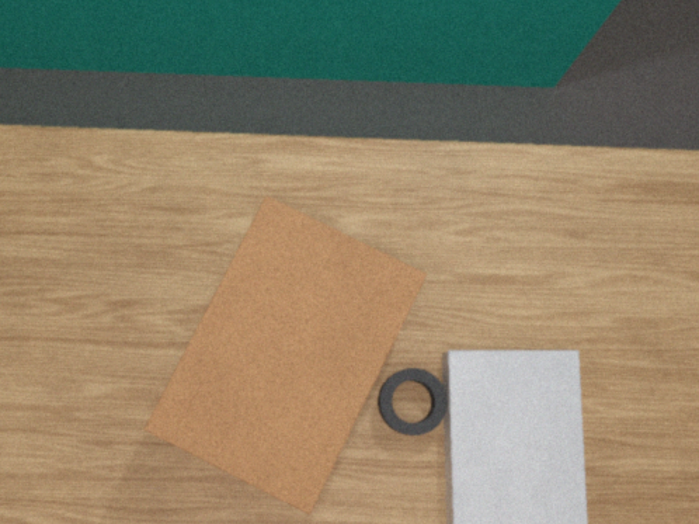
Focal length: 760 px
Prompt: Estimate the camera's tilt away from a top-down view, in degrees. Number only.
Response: 12

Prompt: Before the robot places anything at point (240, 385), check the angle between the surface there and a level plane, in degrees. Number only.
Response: 0

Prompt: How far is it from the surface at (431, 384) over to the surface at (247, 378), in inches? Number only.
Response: 6

